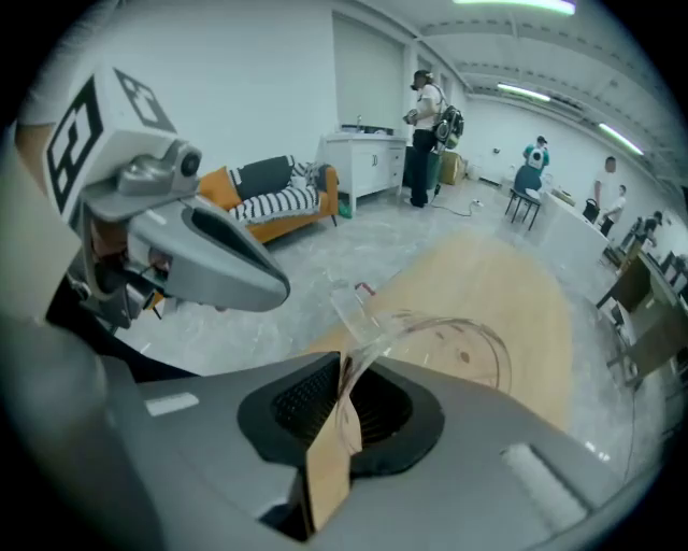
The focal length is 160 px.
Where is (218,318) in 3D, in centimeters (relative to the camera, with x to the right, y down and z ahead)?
(-74.3, 27.3, 79.1)

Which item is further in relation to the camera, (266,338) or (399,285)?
(266,338)

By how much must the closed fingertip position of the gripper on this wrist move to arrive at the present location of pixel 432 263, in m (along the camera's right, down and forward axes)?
(0.234, -0.075, 0.286)

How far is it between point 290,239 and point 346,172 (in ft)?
2.80

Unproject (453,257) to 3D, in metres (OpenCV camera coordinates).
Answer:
(0.301, -0.038, 0.405)

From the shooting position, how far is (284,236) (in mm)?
1405

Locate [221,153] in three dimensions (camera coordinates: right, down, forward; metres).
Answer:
(-1.028, -0.984, 0.974)

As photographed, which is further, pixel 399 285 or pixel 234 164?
pixel 234 164

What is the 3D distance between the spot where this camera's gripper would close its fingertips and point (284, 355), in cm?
69.4

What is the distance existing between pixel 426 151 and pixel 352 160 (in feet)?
2.53

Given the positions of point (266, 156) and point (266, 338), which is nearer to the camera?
point (266, 338)

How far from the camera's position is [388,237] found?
51.36 inches

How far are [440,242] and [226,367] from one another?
1.02 meters

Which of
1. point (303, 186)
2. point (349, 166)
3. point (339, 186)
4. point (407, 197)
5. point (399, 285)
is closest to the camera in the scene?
point (399, 285)

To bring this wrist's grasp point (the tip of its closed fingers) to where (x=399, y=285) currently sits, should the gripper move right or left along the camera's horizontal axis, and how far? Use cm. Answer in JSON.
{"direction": "right", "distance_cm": 12.6}

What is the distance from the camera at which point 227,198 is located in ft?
3.37

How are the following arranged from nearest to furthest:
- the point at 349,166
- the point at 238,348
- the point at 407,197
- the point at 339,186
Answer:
the point at 238,348
the point at 349,166
the point at 339,186
the point at 407,197

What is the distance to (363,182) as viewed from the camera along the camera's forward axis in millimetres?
1566

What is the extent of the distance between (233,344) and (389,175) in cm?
216.0

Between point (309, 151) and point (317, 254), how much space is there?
1.17 metres

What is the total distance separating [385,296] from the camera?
1.078 feet

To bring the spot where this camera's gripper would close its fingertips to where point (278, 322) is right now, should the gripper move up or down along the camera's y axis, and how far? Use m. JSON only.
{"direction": "down", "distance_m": 0.209}

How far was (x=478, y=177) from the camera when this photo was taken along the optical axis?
3241 mm

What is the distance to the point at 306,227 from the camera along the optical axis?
149.7 cm

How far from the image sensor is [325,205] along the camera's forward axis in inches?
47.38

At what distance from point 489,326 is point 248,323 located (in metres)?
0.97

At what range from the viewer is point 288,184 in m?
1.38
